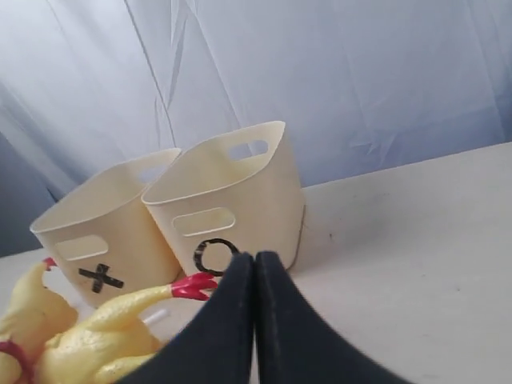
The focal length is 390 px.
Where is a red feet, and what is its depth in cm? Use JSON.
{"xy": [189, 287], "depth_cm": 37.8}
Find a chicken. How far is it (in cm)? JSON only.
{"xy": [110, 343], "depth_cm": 38.5}
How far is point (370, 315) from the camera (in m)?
0.394
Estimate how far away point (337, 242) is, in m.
0.529
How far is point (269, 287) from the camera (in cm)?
9.3
